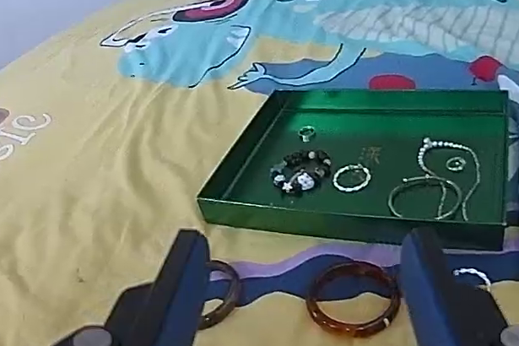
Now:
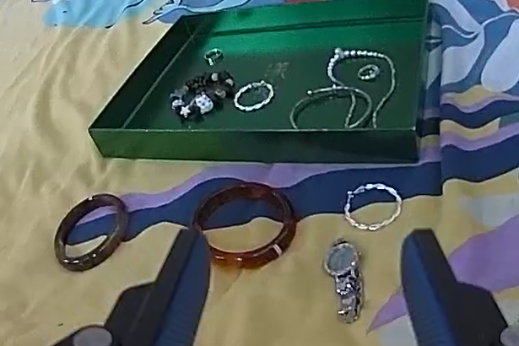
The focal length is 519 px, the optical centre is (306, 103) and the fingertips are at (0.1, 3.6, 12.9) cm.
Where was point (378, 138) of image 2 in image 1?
[469, 229]
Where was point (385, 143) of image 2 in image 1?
[475, 233]
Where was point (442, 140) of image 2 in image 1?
out of view
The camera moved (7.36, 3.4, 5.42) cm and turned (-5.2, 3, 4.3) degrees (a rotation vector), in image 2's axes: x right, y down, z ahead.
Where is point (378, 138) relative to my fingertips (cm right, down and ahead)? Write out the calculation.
In image 1: (469, 229)
Lens distortion: too large to triangulate
Depth by eye ≈ 37.5 cm
Right of the camera = (x − centre x) × depth / focal length = (378 − 306) × 37.5 / 519 = 5.2 cm
Down from the camera = (y − centre y) × depth / focal length = (138 − 103) × 37.5 / 519 = 2.5 cm
From the fingertips = (right, down, depth) − fingertips = (5.2, 2.5, 37.5) − (0.1, 3.6, 12.9) = (5.1, -1.1, 24.6) cm
Between the fingers? no
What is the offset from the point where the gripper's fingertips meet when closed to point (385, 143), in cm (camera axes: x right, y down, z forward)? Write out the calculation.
In image 1: (475, 233)
Lens distortion: too large to triangulate
Depth by eye ≈ 37.5 cm
Right of the camera = (x − centre x) × depth / focal length = (385 − 306) × 37.5 / 519 = 5.7 cm
Down from the camera = (y − centre y) × depth / focal length = (143 − 103) × 37.5 / 519 = 2.9 cm
From the fingertips = (right, down, depth) − fingertips = (5.7, 2.9, 37.5) − (0.1, 3.6, 12.9) = (5.6, -0.7, 24.6) cm
Between the fingers? no
